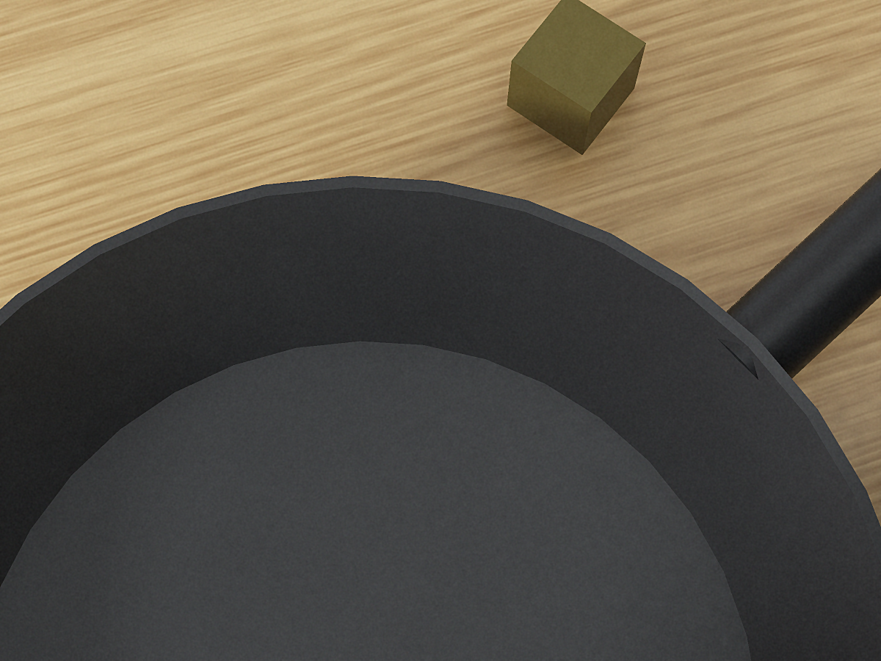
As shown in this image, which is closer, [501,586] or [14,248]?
[501,586]

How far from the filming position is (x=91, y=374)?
39.8cm

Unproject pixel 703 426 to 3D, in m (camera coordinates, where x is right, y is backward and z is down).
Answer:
(0.063, -0.394, 0.023)

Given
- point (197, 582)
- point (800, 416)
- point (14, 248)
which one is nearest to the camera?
point (800, 416)

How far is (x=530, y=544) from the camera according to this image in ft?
1.320

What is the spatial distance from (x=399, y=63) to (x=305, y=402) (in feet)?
0.330

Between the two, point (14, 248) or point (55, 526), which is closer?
point (55, 526)

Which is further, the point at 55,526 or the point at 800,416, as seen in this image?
the point at 55,526

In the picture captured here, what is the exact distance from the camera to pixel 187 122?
17.48 inches

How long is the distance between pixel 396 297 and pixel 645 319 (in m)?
0.063

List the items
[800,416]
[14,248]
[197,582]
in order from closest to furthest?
1. [800,416]
2. [197,582]
3. [14,248]

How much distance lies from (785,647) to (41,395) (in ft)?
0.604

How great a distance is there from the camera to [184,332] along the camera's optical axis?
405 millimetres

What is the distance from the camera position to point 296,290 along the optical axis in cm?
40.7

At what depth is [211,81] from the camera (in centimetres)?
44.8

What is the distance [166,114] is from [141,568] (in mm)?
124

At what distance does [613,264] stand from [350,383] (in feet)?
0.246

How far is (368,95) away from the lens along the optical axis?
44.7cm

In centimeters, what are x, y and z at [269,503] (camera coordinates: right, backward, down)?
(-4.2, -40.5, 4.2)

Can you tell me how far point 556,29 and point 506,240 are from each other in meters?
0.067

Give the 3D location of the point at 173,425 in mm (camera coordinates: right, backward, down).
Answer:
(-66, -411, 24)

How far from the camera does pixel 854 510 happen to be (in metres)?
0.365

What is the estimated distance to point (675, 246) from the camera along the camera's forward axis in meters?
0.433
